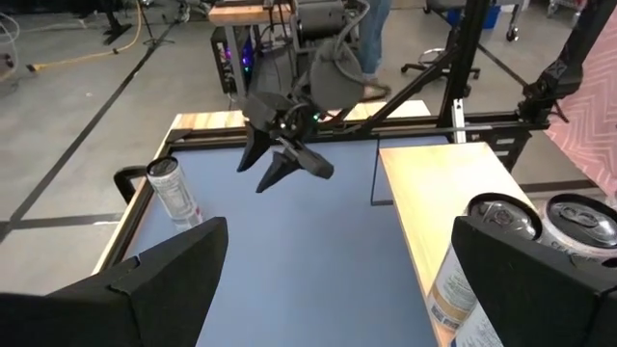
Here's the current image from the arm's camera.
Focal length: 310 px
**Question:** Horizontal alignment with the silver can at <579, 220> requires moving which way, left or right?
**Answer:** Right

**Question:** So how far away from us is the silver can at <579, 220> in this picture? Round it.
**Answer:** 10 inches

